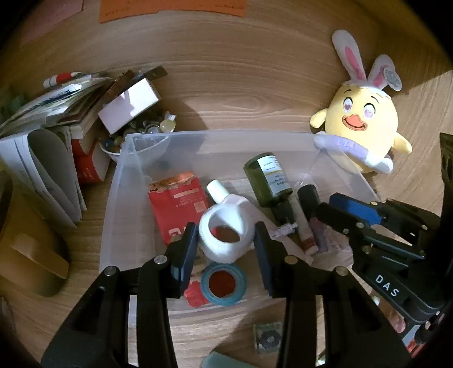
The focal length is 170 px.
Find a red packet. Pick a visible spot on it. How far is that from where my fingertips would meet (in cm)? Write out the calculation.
Where the fingertips would meet: at (226, 228), depth: about 13.1 cm
Red packet: at (175, 204), depth: about 16.4 cm
Ahead = object depth - fingertip depth = 16.4 - 13.1 = 3.3 cm
Right of the fingertips: about -4.9 cm
Down from the fingertips: about -1.4 cm
Distance = sqrt(ahead^2 + right^2 + down^2) = sqrt(3.3^2 + (-4.9)^2 + (-1.4)^2) = 6.1 cm
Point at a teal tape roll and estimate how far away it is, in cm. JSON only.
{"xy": [224, 283], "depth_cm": 13.1}
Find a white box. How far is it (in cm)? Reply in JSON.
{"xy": [127, 105], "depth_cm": 16.0}
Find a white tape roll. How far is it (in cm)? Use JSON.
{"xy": [224, 235], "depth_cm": 12.0}
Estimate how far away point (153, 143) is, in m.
0.163
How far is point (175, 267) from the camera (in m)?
0.072
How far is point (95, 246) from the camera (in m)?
0.143
